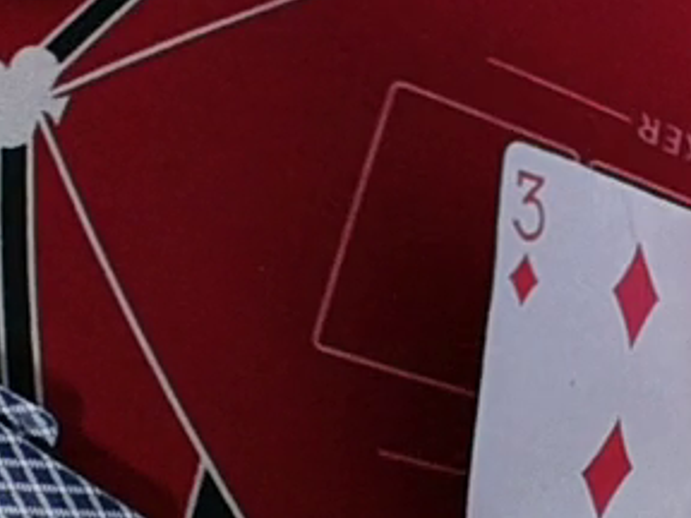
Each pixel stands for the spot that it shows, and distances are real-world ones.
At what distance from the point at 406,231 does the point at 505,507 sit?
45 millimetres

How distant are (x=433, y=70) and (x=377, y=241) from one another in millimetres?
31

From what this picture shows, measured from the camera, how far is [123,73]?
122mm

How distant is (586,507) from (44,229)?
9.0cm

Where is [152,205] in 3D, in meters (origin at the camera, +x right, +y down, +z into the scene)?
(-0.029, -0.008, 0.120)

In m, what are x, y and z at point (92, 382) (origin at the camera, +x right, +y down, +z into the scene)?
(-0.037, 0.018, 0.114)

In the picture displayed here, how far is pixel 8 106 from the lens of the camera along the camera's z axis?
11.7cm

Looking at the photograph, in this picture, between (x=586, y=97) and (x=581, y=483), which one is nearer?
(x=581, y=483)

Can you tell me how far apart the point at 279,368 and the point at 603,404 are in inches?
1.93

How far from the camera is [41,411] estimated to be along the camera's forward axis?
0.11 m

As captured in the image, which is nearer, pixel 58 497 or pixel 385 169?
pixel 58 497

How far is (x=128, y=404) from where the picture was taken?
0.12 meters

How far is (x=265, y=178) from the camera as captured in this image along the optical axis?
0.408ft

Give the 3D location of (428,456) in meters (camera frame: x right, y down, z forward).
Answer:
(0.012, 0.030, 0.123)

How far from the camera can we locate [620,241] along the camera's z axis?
0.399ft

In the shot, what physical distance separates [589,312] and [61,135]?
0.08 metres

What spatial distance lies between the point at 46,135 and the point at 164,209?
2.2 centimetres

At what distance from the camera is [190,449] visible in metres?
0.12

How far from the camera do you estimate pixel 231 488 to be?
0.381 feet

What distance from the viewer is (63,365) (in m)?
0.11
